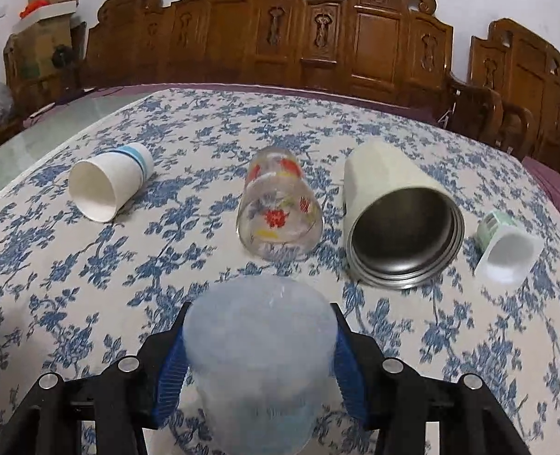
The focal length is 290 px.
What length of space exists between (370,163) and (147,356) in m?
0.213

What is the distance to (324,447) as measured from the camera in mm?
123

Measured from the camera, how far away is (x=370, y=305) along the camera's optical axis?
203mm

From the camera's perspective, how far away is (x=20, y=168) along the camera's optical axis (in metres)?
0.363

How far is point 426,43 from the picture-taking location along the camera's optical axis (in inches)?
37.39

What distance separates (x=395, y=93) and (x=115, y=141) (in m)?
1.137

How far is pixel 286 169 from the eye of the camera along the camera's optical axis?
0.229 m

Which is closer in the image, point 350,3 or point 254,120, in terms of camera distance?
point 254,120

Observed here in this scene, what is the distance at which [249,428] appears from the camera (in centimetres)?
8.2

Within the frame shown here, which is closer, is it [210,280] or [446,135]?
[210,280]

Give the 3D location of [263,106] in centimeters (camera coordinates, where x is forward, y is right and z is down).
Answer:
(55.1, -3.1, -24.9)

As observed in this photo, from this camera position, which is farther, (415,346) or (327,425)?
(415,346)

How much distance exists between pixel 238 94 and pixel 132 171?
1.500 ft

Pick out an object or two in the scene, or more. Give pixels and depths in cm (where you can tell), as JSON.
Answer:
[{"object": "small white pot", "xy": [505, 249], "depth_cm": 20.8}, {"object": "floral tablecloth", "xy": [54, 279], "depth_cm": 19.2}, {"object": "translucent plastic cup", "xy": [258, 367], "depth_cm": 7.6}, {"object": "cream steel-lined tumbler", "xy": [396, 224], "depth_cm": 22.3}, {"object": "printed glass", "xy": [278, 215]}, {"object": "white paper cup", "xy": [110, 187], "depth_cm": 23.3}]

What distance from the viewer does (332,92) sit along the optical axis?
116.3 centimetres

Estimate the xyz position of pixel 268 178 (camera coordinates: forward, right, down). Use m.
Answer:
(0.215, -0.008, -0.037)

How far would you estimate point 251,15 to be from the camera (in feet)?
3.563

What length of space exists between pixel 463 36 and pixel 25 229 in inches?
63.58
